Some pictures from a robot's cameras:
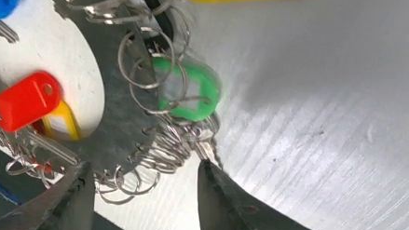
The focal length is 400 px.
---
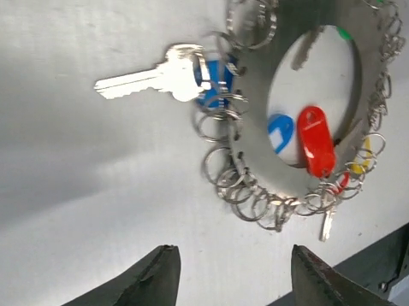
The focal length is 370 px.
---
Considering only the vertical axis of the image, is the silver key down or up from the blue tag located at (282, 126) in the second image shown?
up
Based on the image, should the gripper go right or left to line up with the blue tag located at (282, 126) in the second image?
right
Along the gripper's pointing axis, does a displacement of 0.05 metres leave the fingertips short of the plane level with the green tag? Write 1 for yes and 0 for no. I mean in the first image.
0
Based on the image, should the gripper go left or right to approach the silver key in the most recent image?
right
